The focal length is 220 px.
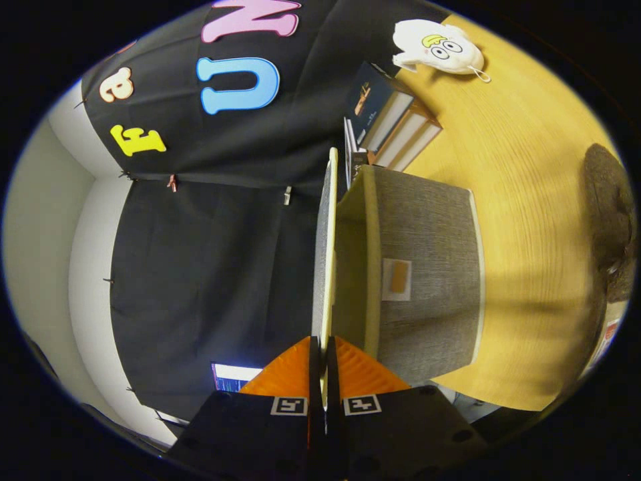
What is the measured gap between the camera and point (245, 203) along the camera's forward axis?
1.224m

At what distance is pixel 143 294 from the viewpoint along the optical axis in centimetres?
103.5

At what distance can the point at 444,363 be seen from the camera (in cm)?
18.1

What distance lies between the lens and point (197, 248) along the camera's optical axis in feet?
3.797

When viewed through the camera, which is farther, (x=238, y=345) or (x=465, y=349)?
(x=238, y=345)

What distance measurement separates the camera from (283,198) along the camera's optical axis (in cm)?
123.5

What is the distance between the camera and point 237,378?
0.797 m

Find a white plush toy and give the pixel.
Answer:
(440,45)

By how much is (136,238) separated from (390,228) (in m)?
1.646

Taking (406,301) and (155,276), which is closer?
(406,301)

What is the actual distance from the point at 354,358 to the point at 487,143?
33.4 cm

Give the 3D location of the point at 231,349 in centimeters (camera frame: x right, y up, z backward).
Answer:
(-51.2, -70.4, -102.7)

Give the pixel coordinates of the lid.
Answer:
(326, 254)

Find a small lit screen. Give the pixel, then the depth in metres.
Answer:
[234,376], 0.797 metres

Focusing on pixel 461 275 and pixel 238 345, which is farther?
pixel 238 345

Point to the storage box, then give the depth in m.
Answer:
(424, 280), 0.192 m

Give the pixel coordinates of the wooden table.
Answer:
(525,201)

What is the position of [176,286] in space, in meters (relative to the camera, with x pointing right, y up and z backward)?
(-0.868, -0.304, -1.089)

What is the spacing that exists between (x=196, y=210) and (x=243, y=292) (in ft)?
2.124

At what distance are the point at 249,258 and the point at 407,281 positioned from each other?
3.570ft

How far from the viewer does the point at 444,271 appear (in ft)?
0.660

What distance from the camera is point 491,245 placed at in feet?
0.716
